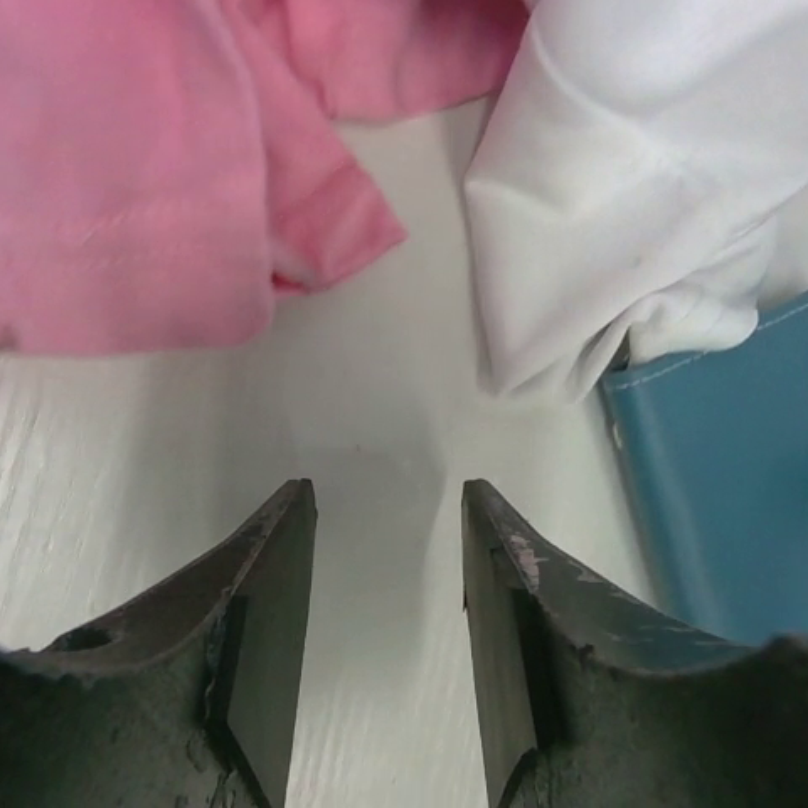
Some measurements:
Is moving the gripper left a move away from the white cloth at x=679, y=100? Yes or no?
Answer: yes
For moving the white cloth at x=679, y=100 to the wallet, state the direction in the image: up or down.
Answer: down
In which horizontal direction must the wallet be translated to be centred in the frame?
Answer: left
Would a 0.089m advance along the gripper axis leave the fingertips short of the level of the white cloth at x=679, y=100? Yes or no?
Answer: no
